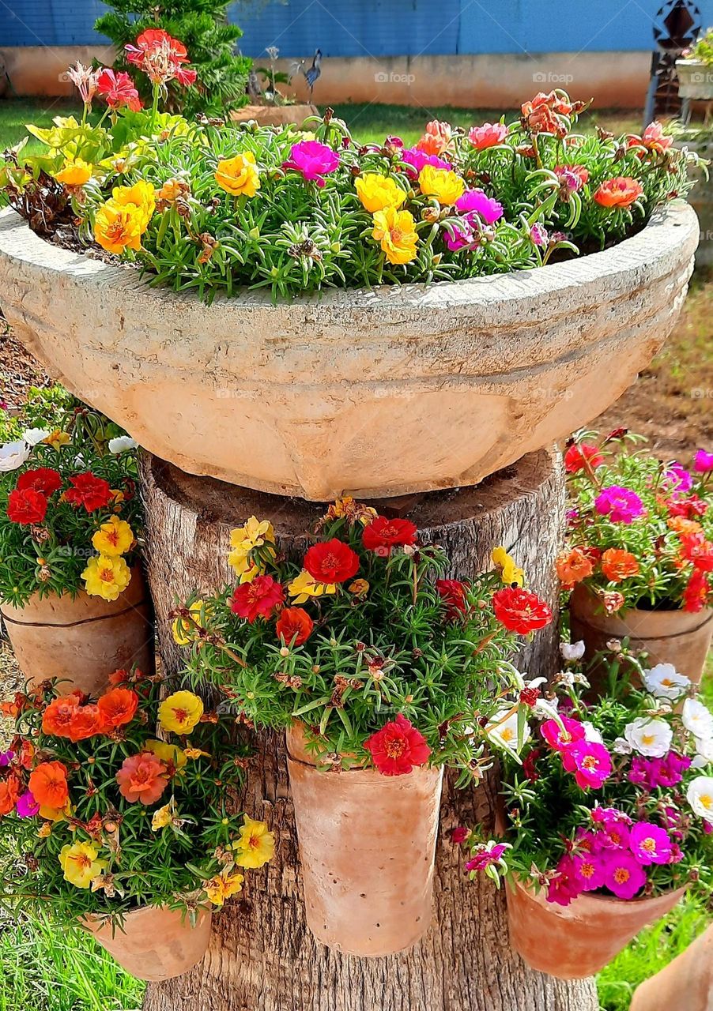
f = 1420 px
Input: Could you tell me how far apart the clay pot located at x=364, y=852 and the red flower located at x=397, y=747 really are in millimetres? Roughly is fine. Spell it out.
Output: One hundred forty-one millimetres
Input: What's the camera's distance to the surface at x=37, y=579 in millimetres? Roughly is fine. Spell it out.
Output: One thousand one hundred six millimetres
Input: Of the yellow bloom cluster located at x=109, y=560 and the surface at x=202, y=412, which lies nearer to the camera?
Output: The surface at x=202, y=412
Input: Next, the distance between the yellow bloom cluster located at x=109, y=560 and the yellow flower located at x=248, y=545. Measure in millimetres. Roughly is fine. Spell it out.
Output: One hundred seventy-three millimetres
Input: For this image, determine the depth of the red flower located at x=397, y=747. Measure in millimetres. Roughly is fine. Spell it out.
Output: Nine hundred fourteen millimetres
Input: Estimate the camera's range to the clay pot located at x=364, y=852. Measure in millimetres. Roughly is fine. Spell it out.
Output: One thousand eighteen millimetres
